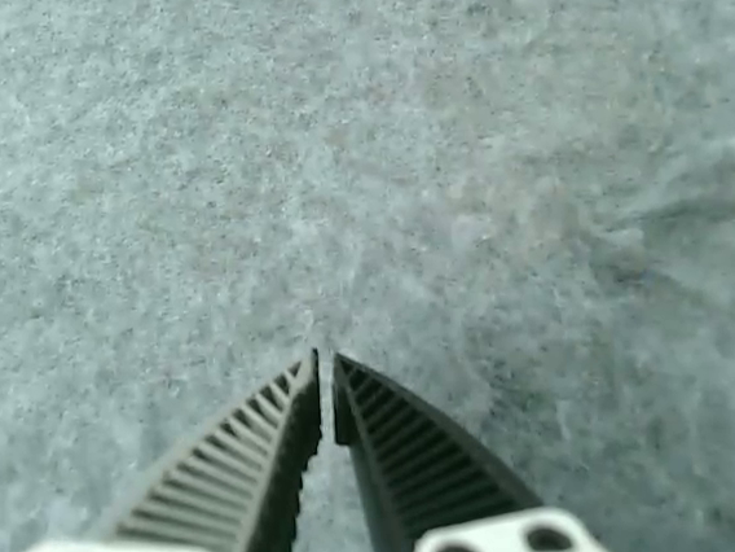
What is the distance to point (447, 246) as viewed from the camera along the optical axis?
0.515ft

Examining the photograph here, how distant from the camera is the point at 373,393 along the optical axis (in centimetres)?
11.4

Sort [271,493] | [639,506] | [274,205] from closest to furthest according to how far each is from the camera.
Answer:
[271,493]
[639,506]
[274,205]

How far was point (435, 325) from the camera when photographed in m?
0.151

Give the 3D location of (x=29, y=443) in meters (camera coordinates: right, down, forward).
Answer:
(-0.095, 0.047, 0.167)

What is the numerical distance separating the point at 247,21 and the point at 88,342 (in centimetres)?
12.3

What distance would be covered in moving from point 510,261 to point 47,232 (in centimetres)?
14.6

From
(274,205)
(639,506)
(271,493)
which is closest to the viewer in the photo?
(271,493)

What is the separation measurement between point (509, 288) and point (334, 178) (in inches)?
2.49

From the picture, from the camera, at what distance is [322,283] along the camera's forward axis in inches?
6.58

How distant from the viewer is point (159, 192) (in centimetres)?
18.9

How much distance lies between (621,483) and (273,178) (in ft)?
0.414

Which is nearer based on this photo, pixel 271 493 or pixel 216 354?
pixel 271 493

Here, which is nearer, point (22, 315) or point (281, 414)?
point (281, 414)

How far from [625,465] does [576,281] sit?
1.71 inches

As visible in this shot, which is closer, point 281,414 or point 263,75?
point 281,414

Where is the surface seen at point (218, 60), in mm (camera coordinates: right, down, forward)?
(-53, -76, 206)

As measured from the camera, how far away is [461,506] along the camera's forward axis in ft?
0.276

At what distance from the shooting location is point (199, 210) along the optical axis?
184 mm

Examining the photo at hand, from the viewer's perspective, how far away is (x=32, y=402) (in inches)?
6.72

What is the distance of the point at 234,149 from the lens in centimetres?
19.0

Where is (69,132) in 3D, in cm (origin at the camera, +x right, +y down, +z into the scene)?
(-10.4, -5.0, 20.5)
